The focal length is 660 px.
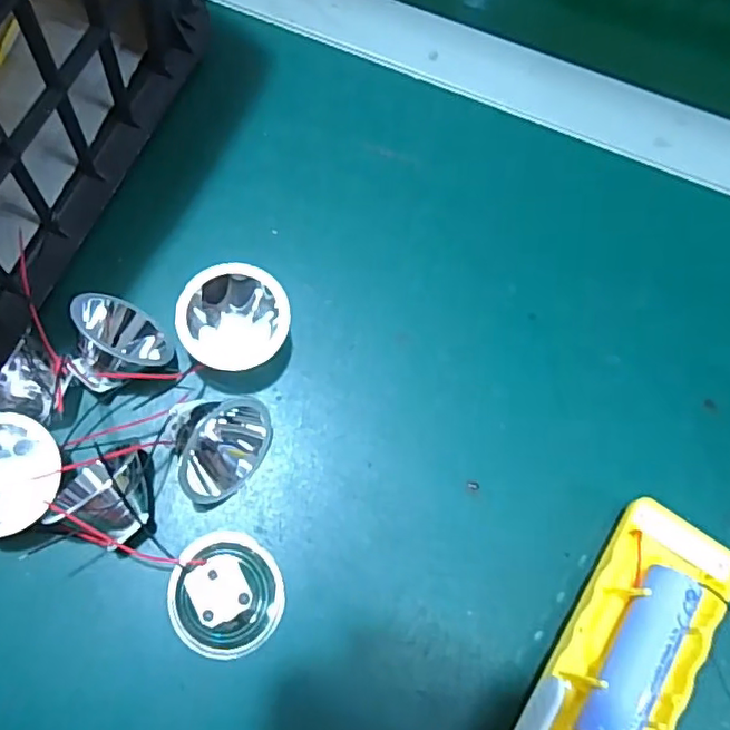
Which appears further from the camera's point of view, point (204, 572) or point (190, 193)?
point (190, 193)

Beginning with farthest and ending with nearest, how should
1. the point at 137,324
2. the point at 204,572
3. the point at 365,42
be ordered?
1. the point at 365,42
2. the point at 137,324
3. the point at 204,572

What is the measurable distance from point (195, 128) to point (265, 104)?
0.038 metres

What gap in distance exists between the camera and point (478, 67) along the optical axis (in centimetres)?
34.2

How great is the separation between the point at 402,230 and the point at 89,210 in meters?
0.144

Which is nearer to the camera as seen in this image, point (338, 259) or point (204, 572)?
point (204, 572)

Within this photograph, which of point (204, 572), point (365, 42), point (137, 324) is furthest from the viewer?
point (365, 42)

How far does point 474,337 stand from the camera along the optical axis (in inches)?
11.85

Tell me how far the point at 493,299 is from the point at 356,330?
0.213 feet

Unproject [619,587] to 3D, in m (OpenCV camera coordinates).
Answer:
(0.094, 0.084, 0.265)

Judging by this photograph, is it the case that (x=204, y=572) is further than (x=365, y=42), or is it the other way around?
(x=365, y=42)

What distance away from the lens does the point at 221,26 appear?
12.75 inches

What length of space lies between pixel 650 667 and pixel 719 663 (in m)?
0.052

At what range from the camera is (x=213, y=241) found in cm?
29.5

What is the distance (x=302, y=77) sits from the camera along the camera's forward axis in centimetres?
32.7

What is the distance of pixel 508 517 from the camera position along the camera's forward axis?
28.0 cm

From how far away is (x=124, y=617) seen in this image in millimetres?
245

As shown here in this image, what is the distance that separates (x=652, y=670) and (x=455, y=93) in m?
0.264

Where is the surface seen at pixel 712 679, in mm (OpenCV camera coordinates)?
(129, 118, 270)

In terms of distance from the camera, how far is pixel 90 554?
24.8cm

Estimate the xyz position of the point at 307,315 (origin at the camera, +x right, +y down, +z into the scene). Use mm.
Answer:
(-27, -22, 294)

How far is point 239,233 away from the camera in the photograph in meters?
0.299

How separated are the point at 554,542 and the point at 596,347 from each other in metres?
0.088
